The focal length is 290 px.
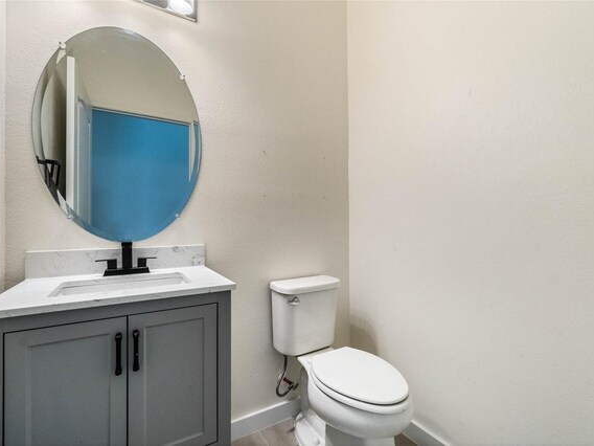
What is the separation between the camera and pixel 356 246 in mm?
1874

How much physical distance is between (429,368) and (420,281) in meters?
0.42

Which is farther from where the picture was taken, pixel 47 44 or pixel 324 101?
pixel 324 101

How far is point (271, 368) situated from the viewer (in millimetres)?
1612

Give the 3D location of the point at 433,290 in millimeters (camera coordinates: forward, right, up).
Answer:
(1386, 675, -332)

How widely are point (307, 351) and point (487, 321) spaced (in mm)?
869

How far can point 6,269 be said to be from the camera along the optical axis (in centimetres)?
111

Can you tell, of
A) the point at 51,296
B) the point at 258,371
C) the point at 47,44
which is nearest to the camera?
the point at 51,296

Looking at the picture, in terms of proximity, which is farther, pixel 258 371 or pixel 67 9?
pixel 258 371

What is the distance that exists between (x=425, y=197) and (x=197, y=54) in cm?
134

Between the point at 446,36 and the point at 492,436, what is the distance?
176cm

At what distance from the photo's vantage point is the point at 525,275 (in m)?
1.06

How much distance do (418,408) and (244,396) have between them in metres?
0.90

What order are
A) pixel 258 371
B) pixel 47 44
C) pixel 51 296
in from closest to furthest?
pixel 51 296, pixel 47 44, pixel 258 371

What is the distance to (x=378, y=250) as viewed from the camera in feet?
5.58

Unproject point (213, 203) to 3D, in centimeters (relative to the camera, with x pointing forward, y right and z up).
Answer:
(147, -42, 10)

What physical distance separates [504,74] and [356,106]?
2.89 feet

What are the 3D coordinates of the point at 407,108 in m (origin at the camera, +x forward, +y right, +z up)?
(1.51, 0.59, 0.61)

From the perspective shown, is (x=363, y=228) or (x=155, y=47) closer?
(x=155, y=47)

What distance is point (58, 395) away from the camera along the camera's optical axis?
2.79ft

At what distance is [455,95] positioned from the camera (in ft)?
4.23

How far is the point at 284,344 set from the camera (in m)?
1.51

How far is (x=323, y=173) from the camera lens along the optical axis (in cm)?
182
